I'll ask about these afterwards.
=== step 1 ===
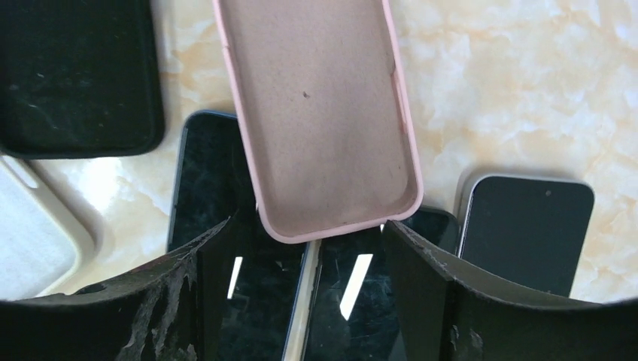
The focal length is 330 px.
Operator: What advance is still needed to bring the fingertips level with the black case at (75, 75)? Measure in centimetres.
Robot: 5.5 cm forward.
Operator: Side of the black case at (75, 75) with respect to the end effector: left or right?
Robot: Hmm, left.
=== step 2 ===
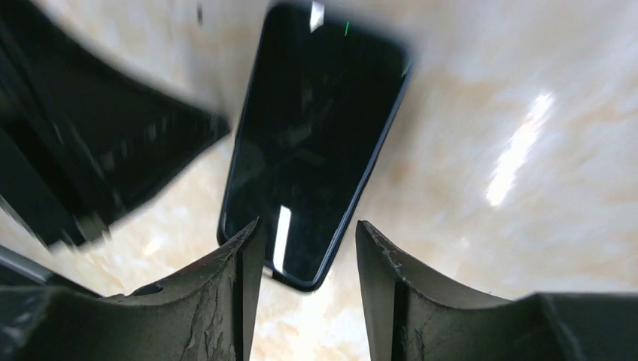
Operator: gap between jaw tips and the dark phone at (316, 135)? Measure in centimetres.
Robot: I'd put it at 5.2 cm.
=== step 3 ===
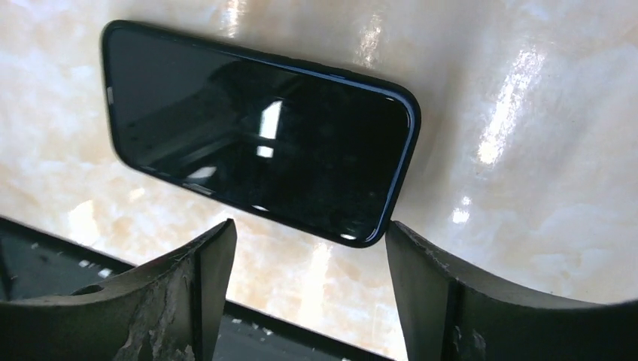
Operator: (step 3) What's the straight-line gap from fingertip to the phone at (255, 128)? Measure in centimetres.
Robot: Something like 5.2 cm.
